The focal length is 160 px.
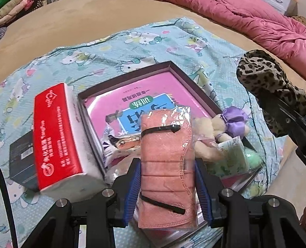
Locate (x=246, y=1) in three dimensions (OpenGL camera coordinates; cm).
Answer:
(48.5, 67.1, -55.3)

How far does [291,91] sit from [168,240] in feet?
0.750

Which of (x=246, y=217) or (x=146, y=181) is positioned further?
(x=146, y=181)

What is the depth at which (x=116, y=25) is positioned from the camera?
0.531 m

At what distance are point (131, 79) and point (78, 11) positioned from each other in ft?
2.518

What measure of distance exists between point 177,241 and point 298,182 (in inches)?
37.24

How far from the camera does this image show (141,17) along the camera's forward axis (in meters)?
0.584

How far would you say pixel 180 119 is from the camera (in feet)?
0.395

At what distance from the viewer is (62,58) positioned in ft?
1.376

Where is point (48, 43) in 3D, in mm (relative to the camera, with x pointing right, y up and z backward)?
(-430, 316, -479)

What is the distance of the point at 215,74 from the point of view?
368 millimetres

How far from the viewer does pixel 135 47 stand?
17.39 inches

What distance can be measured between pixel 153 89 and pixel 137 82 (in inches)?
1.63

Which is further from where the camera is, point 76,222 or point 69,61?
point 69,61

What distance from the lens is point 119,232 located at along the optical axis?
196mm

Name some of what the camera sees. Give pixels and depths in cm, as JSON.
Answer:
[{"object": "pink book", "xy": [144, 90], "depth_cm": 33.4}, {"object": "pink mask pack", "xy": [166, 168], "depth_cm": 10.8}, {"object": "dark-rimmed box", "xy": [190, 82], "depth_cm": 32.3}]

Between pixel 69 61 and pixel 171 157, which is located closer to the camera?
pixel 171 157

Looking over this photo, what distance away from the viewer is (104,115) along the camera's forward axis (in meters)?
0.296
